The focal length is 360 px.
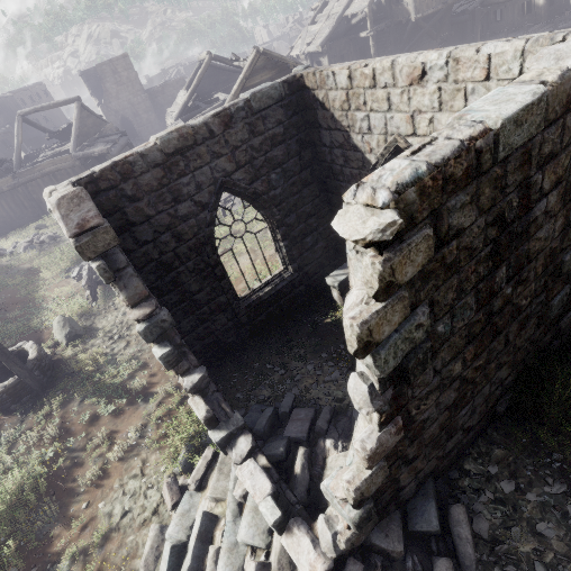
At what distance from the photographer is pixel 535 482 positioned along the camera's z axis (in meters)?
5.23

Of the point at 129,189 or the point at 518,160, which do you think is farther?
the point at 129,189

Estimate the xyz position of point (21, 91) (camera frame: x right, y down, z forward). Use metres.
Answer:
(-35.40, -26.04, 46.61)

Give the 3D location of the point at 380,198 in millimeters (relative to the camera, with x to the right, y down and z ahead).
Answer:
(674, -626, 2592)

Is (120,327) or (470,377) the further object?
(120,327)

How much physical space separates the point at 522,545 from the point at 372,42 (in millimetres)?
32797

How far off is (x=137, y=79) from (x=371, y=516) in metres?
52.4

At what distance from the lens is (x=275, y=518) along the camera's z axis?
15.0ft

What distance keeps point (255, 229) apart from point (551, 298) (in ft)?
41.5

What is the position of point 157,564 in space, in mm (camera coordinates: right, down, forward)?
(-2029, 4410, 5678)

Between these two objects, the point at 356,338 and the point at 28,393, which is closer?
the point at 356,338

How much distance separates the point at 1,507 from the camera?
22.2ft

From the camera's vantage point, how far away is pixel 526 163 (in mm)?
3536

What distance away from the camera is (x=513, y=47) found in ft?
15.0

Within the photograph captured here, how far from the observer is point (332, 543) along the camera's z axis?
432cm

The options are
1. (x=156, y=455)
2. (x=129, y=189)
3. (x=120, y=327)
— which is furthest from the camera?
(x=120, y=327)

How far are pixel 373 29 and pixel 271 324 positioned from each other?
28.2 metres

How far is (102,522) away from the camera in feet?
21.3

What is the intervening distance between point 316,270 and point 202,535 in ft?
22.5

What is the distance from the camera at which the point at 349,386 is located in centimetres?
382

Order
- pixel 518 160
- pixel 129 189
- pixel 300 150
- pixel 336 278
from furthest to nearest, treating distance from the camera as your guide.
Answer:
1. pixel 336 278
2. pixel 300 150
3. pixel 129 189
4. pixel 518 160

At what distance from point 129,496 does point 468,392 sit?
628 cm

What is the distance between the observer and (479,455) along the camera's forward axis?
5.76 m
